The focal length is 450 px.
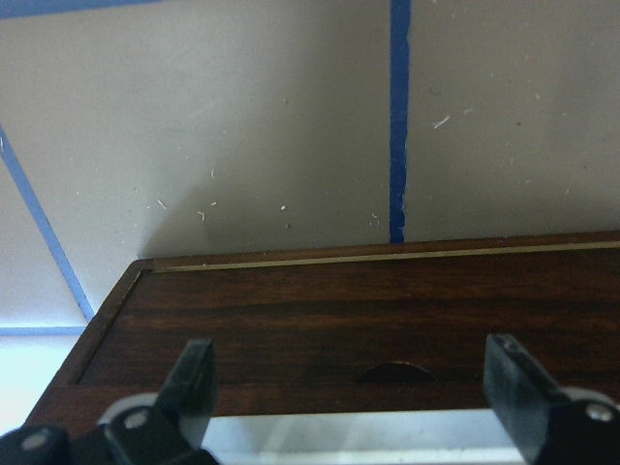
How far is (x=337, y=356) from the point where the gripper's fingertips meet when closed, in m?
0.075

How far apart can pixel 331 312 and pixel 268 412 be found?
73 millimetres

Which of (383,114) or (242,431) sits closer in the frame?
(242,431)

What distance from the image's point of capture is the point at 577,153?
0.827ft

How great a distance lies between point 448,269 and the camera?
0.270 m

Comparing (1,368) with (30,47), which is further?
(1,368)

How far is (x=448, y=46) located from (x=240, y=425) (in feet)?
0.669

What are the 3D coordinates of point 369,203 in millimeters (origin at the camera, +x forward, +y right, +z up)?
(280, 32, 17)

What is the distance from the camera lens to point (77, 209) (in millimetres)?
299

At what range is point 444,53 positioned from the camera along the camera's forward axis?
0.228 meters

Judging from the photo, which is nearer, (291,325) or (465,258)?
(291,325)

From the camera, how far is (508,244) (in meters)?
0.281

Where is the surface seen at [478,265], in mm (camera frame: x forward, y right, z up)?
(269, 95, -21)

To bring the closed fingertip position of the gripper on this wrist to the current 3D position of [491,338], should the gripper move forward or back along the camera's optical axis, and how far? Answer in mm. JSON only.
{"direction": "back", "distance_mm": 20}

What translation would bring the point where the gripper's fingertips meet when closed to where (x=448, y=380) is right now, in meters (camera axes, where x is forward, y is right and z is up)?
(0.052, 0.049, -0.031)

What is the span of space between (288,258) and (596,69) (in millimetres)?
200

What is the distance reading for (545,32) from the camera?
219 millimetres

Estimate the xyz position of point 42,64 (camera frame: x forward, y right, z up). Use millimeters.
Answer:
(247, -151, 91)

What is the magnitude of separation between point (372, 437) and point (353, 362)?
39 mm

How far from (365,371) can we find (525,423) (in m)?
0.112

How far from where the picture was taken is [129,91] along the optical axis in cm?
25.1

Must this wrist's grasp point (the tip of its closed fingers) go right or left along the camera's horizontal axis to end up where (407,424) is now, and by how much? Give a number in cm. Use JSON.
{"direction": "right", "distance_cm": 2.6}

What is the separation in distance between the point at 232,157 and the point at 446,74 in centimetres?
12.7

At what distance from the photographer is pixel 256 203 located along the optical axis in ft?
0.938

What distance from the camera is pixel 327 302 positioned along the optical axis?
0.261m

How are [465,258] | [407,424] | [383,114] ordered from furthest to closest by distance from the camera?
[465,258], [383,114], [407,424]

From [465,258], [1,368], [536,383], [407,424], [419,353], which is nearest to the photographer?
[536,383]
